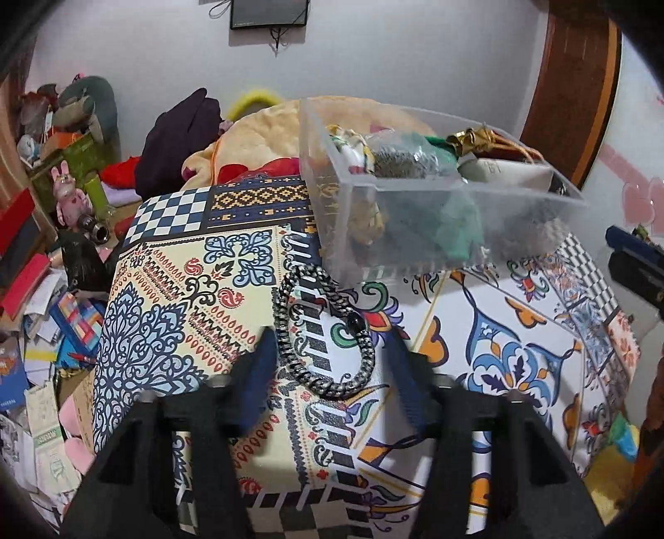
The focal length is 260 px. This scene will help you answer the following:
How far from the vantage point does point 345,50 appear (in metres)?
1.054

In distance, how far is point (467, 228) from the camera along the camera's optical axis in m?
0.133

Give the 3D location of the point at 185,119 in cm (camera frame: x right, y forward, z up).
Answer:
(-45.2, 59.1, 45.7)

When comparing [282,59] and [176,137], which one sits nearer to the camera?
[176,137]

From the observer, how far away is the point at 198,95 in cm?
66.0

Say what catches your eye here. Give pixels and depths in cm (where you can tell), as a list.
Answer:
- clear plastic bin (440, 231)
- patterned cloth (207, 290): 14.7 cm

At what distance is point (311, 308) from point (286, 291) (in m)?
0.019

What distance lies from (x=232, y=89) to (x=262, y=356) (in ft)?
5.014

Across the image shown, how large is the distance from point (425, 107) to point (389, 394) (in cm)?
185.0

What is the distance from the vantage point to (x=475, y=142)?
6.42 inches

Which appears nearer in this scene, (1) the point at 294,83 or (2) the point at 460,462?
(2) the point at 460,462

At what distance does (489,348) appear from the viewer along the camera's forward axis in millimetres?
131

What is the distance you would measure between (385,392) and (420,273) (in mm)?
83

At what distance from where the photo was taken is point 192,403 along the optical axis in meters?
0.064

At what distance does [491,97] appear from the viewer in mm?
1366

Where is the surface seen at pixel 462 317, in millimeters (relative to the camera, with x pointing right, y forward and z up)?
(83, 146, -32)

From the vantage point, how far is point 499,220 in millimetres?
133

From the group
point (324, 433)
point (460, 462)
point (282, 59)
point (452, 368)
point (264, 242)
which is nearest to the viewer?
point (460, 462)
